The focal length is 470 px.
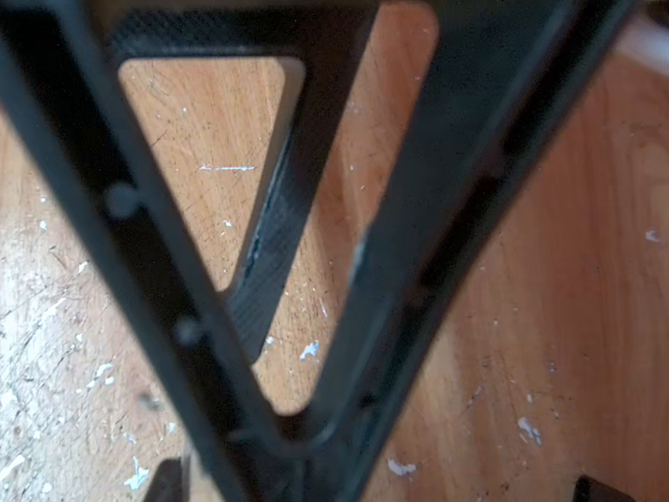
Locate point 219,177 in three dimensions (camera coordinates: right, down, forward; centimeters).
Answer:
(-4.7, -2.8, 18.4)

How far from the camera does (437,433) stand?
0.585 ft

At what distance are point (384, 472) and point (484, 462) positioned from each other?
0.033 meters

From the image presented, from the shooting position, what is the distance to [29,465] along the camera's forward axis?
0.152m

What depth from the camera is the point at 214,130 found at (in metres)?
0.187

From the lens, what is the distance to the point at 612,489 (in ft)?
0.588

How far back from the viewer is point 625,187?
0.209 m

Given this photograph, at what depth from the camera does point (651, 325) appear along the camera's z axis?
19.9 cm

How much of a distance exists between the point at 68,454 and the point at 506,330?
160 millimetres

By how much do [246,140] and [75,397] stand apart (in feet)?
0.368

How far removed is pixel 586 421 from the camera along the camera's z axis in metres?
0.188

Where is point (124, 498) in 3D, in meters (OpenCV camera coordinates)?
(-0.072, 0.079, 0.155)

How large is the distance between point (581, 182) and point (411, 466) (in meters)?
0.119

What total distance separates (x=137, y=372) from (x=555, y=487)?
14.4 cm

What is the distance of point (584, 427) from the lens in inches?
7.36

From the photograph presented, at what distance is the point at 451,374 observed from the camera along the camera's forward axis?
7.21 inches

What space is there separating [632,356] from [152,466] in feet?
0.556

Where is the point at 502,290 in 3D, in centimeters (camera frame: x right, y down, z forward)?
(5.7, 1.2, 19.3)
